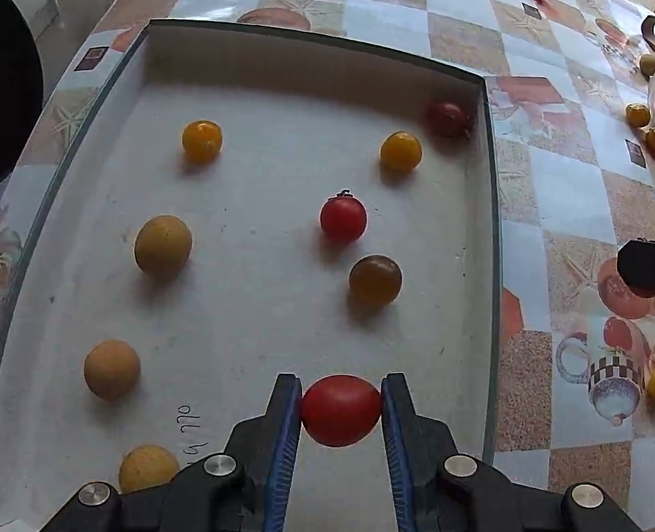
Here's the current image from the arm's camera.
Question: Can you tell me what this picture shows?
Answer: A black gripper holds a round red item over a white tray with small tomatoes and other round items in it, on a table with a patterned checkered covering.

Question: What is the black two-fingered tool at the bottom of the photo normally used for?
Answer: It is normally used for gripping and picking up objects.

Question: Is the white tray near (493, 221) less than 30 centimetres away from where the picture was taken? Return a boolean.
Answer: True

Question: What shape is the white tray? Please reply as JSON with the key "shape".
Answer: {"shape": "rectangular"}

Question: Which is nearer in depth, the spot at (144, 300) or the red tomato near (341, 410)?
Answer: The red tomato near (341, 410)

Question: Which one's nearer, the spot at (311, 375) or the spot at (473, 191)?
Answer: The spot at (311, 375)

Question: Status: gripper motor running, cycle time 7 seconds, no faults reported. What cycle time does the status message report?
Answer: The reported cycle time is 7 seconds.

